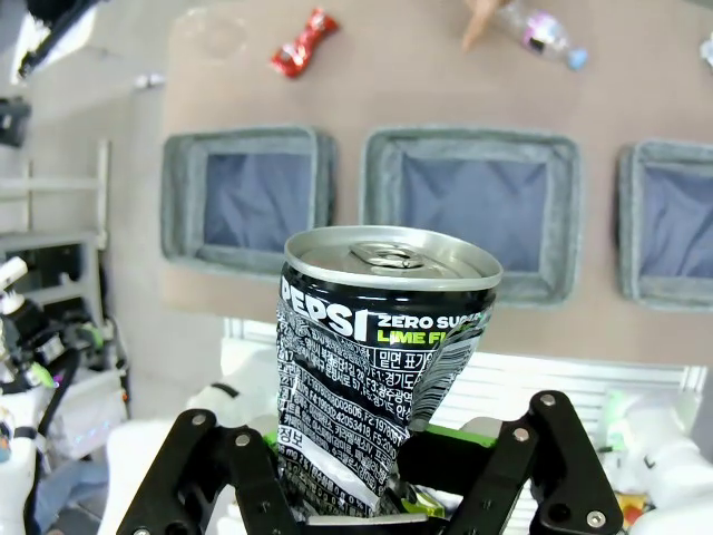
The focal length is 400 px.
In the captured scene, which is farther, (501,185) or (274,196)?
(274,196)

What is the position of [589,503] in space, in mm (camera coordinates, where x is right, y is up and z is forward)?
(54, -51, 71)

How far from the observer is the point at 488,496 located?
3.06 inches

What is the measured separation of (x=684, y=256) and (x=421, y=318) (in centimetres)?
60.4

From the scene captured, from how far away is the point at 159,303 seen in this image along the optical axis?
74.63 inches

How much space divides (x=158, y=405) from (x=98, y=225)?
1037mm

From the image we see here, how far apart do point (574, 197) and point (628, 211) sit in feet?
0.269

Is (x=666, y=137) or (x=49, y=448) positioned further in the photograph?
(x=49, y=448)

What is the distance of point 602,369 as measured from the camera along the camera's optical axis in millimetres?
667

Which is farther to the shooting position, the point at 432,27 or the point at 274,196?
the point at 274,196

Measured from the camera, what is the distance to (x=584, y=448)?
8.9 cm

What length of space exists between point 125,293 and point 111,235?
0.325m

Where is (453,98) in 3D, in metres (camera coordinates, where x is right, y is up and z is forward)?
(0.145, 0.261, 0.543)

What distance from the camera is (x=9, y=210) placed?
1.995 metres

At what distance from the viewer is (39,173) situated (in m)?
2.115

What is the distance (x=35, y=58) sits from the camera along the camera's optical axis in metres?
1.006

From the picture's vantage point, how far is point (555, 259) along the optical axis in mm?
516
